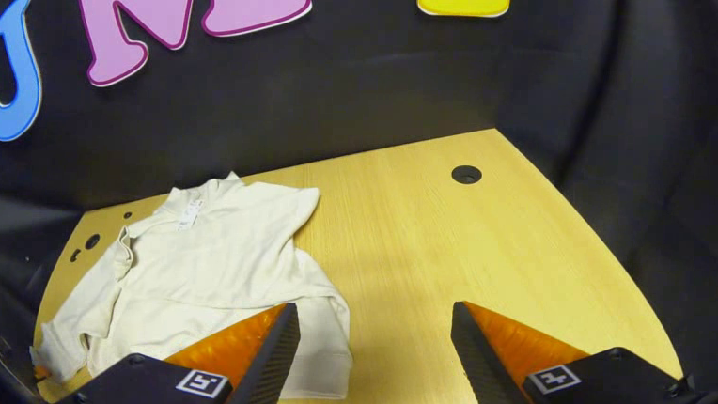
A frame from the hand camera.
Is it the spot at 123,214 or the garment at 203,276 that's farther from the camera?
spot at 123,214

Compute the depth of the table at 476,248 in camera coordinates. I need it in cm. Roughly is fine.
38

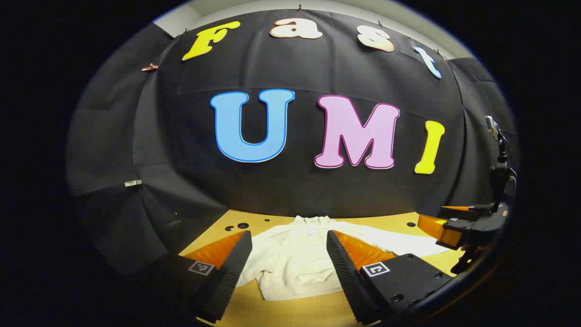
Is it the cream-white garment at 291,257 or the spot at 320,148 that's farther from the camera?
spot at 320,148

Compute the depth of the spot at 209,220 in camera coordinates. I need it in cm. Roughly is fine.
71

